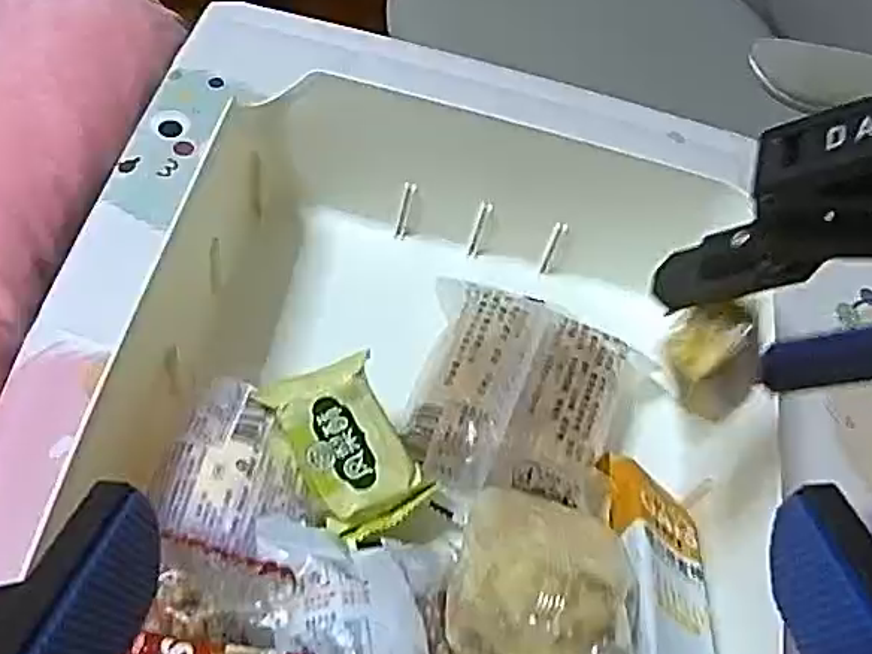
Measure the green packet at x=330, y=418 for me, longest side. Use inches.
Maybe 2.7 inches.
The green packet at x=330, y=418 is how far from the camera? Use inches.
Maybe 13.4 inches.
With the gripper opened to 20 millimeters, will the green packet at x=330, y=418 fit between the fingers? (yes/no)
No
